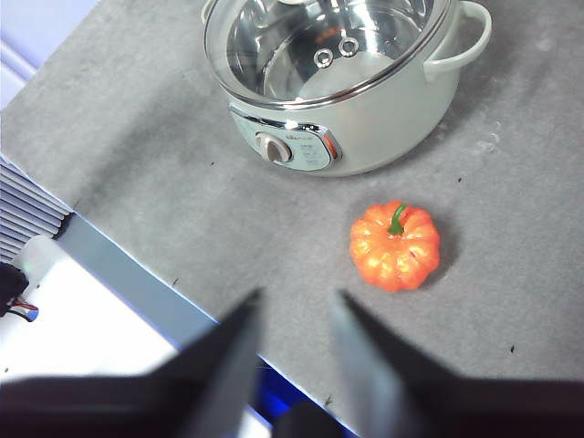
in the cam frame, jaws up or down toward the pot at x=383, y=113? Up
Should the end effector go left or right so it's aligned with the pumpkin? Right
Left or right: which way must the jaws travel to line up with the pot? Right
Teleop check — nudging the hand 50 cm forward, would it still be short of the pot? No
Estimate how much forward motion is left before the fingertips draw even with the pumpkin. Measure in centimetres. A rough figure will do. Around 21 cm
